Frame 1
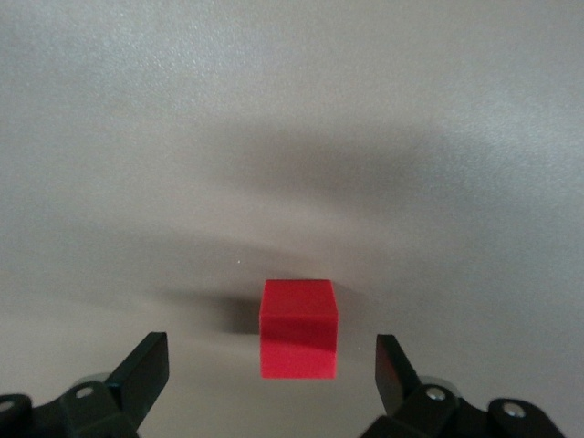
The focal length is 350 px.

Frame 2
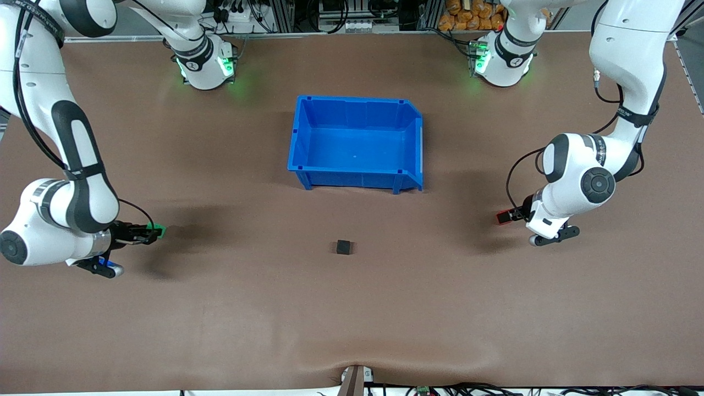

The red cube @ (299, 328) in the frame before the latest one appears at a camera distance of 14.8 cm.
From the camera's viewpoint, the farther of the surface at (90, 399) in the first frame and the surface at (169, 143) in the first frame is the surface at (169, 143) in the first frame.
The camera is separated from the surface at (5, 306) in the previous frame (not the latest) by 18.5 cm.
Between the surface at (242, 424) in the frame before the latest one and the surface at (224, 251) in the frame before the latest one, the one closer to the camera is the surface at (224, 251) in the frame before the latest one.
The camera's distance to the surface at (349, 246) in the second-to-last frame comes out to 17.7 cm.
